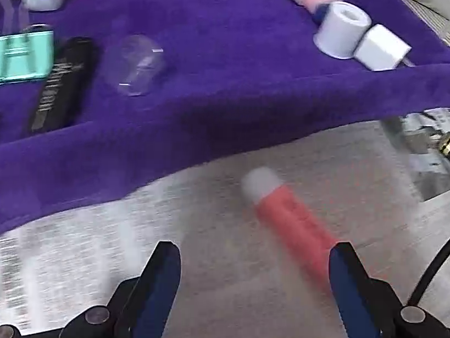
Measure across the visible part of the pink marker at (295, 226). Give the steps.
Real span ≈ 1.9 cm
Opposite edges: (280, 241), (311, 212)
Span in the image = sqrt((311 - 280)^2 + (241 - 212)^2) = 42 px
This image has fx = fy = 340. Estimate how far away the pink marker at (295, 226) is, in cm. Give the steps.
Depth = focal length * real span / span in the image = 340 * 1.9 / 42 = 15.4 cm
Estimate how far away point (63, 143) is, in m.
0.110
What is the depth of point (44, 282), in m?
0.113
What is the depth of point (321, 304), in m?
0.137
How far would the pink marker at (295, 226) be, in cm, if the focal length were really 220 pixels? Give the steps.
Depth = focal length * real span / span in the image = 220 * 1.9 / 42 = 10.0 cm
